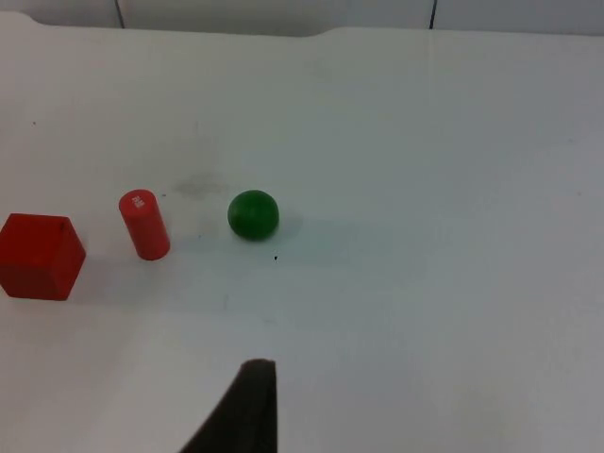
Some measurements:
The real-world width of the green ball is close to four centimetres.
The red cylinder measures three centimetres across.
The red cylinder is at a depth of forty-six centimetres.
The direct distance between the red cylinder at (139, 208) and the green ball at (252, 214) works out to nine centimetres.
